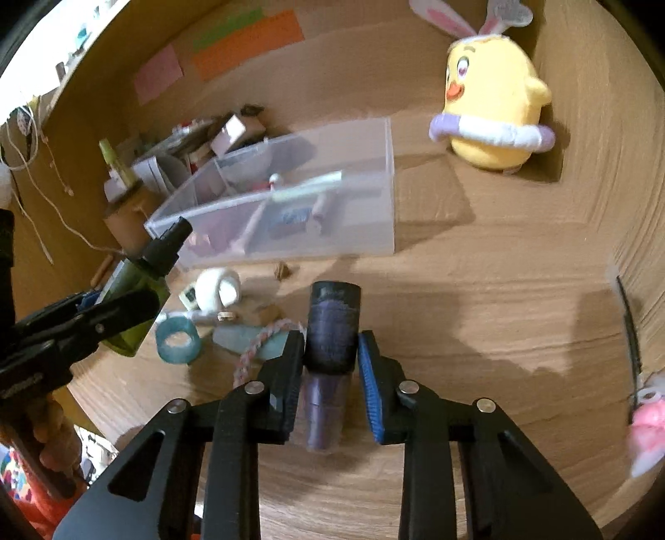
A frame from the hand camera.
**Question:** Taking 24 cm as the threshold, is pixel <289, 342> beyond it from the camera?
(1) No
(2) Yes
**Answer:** 1

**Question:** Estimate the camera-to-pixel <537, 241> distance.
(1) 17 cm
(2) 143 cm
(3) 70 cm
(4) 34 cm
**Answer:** 1

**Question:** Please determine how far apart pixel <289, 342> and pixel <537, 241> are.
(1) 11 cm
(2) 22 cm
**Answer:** 2

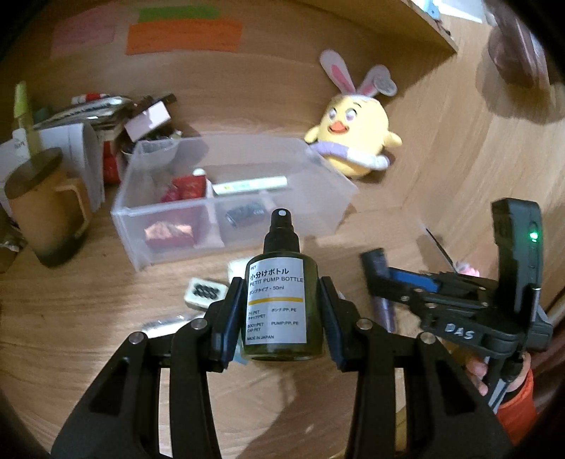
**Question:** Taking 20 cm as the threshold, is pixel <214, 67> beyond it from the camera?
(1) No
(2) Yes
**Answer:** 2

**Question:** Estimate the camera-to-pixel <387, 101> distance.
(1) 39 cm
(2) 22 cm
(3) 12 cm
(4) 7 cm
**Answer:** 1

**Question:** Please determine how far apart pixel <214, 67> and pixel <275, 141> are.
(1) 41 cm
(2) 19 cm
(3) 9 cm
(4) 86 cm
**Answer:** 2

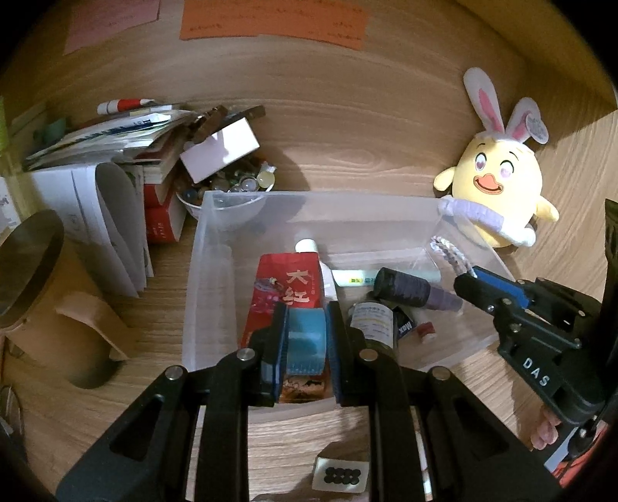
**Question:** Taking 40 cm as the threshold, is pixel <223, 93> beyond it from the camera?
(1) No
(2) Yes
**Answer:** 1

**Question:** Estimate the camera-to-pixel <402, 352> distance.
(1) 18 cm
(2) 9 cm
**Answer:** 1

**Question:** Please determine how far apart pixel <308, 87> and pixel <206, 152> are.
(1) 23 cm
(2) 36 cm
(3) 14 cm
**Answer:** 3

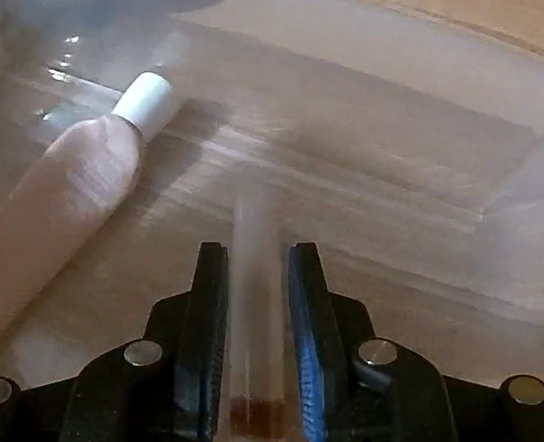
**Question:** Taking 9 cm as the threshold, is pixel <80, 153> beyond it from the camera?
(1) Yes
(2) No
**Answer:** 1

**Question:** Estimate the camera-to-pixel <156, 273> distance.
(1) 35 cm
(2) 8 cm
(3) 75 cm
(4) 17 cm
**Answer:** 4

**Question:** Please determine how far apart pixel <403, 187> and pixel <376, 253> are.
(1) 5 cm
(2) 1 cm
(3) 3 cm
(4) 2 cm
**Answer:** 3

